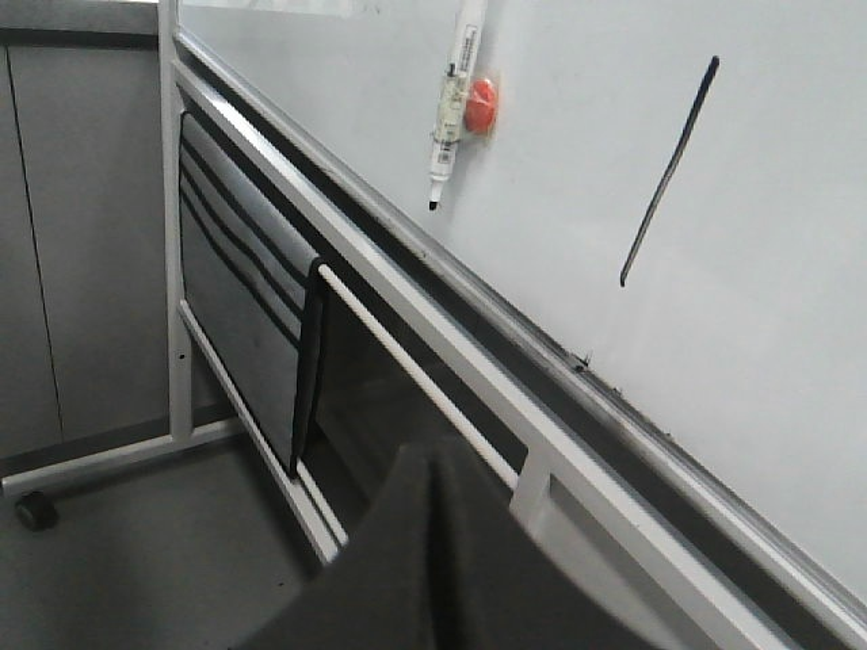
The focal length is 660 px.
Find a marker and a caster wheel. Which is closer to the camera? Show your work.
Marker: at (470, 19), depth ~ 34.9 cm
Caster wheel: at (34, 508), depth ~ 113.2 cm
Comparison: 34.9 < 113.2
Closer to the camera: marker
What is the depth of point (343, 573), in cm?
7.4
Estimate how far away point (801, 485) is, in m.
0.269
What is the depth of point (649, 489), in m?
0.338
